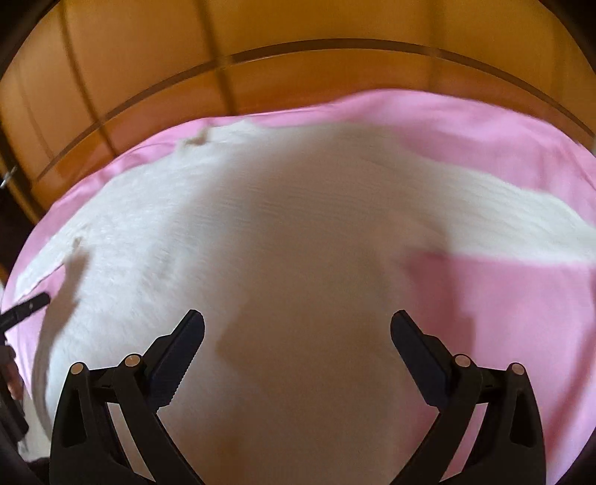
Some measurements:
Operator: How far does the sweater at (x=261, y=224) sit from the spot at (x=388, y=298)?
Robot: 108 millimeters
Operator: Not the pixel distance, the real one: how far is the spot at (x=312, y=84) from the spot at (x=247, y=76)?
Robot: 115 millimeters
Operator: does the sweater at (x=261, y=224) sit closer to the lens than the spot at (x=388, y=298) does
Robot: no
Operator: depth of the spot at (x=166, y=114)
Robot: 369 millimeters
